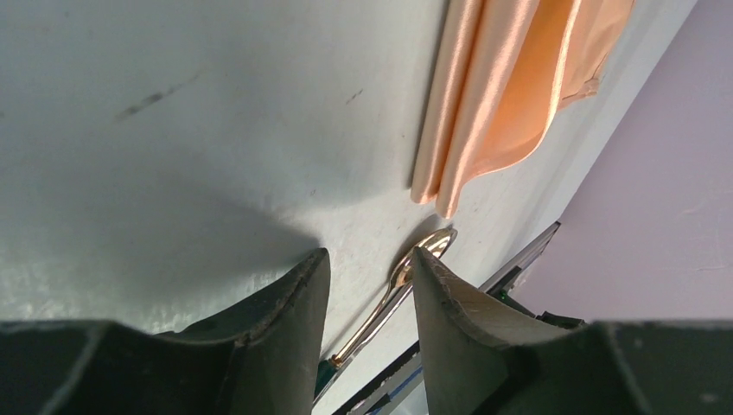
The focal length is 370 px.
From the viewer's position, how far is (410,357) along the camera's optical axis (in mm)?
389

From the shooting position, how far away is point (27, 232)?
70mm

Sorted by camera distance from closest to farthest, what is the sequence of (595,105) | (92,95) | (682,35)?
(92,95) < (595,105) < (682,35)

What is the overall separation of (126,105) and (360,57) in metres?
0.063

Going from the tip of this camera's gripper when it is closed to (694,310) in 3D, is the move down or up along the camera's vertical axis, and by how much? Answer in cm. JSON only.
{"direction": "down", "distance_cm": 16.1}

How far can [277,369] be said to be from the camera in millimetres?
80

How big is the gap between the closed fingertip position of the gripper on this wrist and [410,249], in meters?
0.076

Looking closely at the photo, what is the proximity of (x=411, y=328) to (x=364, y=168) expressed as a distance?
0.230 m

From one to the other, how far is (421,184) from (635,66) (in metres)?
0.440

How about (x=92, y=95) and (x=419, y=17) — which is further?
(x=419, y=17)

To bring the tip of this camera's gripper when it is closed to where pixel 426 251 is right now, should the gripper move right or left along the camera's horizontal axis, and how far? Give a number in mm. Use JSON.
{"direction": "right", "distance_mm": 22}

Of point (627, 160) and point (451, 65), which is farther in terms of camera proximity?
point (627, 160)

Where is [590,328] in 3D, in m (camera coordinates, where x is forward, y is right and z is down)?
(0.035, 0.021, 0.011)

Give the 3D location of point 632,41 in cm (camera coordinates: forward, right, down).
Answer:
(36.2, 26.0, -16.5)

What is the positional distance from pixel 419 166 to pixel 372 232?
37 millimetres

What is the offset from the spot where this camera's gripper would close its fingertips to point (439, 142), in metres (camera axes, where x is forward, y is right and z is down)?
(0.004, 0.031, -0.045)

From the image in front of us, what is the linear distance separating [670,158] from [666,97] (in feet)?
0.334

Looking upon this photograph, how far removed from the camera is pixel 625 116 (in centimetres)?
64.6

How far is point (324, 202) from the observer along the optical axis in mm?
133

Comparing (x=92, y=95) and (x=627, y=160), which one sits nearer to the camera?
(x=92, y=95)

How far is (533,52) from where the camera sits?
146 millimetres

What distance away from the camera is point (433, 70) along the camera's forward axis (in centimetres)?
13.9

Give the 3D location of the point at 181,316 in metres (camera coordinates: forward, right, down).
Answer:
(0.112, -0.057, 0.033)

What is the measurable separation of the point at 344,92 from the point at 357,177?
0.038 metres

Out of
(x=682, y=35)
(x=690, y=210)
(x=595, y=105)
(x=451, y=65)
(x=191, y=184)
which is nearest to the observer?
(x=191, y=184)

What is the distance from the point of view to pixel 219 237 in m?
0.106

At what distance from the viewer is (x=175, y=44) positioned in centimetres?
7.1
